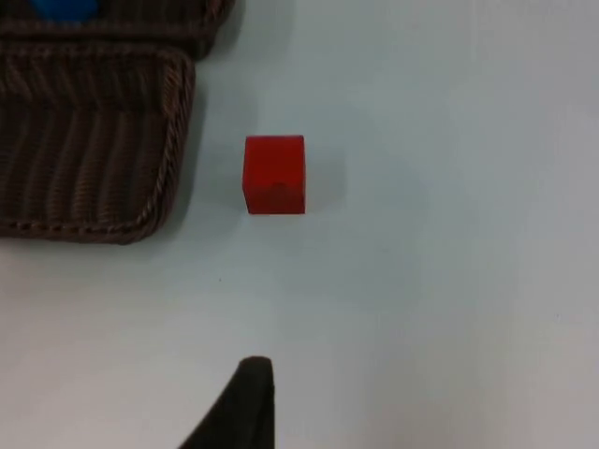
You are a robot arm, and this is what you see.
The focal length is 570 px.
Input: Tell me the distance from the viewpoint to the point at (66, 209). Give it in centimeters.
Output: 49
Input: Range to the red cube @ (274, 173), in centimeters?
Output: 45
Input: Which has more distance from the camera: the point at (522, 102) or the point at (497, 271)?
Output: point at (522, 102)
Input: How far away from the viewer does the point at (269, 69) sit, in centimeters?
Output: 57
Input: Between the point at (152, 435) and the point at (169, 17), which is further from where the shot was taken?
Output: point at (169, 17)
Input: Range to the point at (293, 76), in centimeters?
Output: 56
